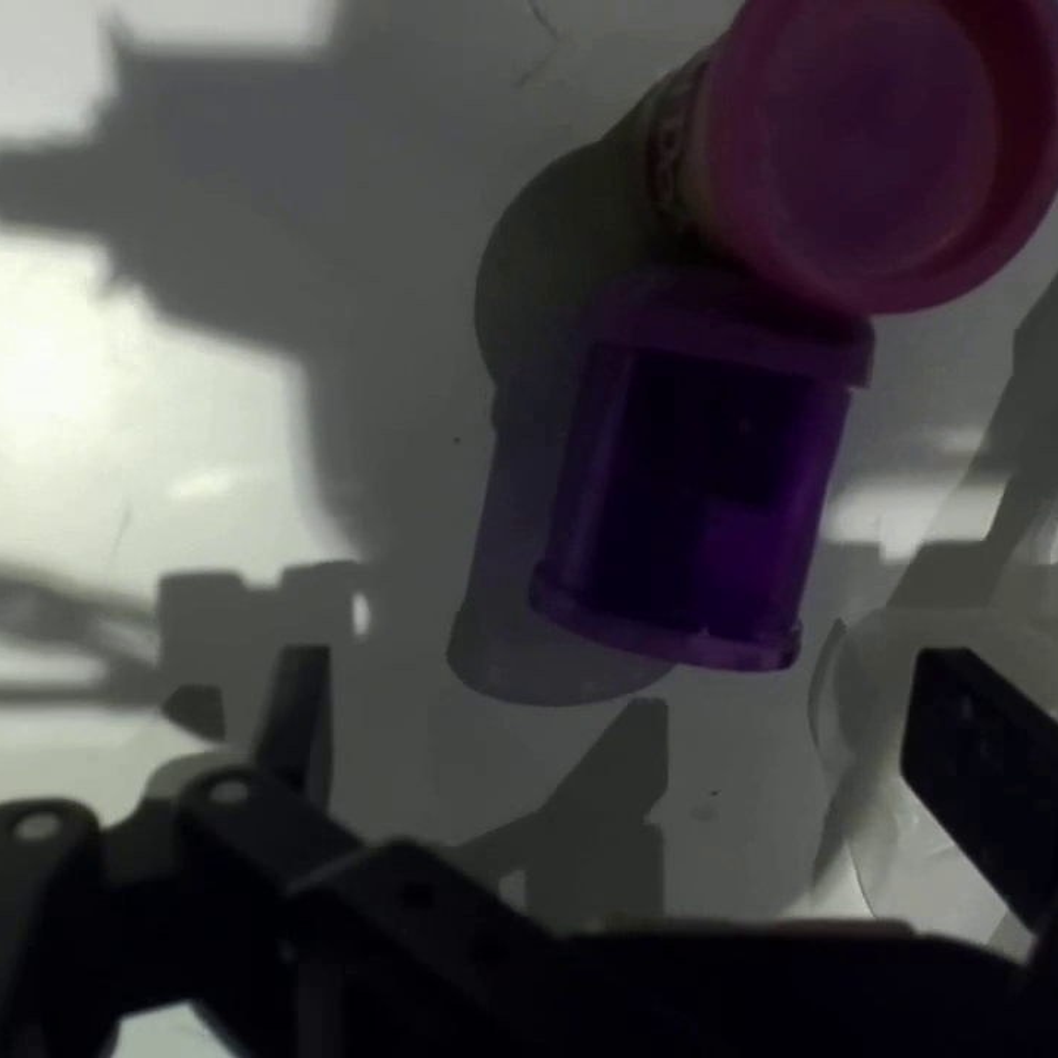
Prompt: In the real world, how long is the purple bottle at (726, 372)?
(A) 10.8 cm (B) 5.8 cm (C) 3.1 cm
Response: (B)

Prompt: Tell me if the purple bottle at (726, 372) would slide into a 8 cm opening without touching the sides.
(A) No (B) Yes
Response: (B)

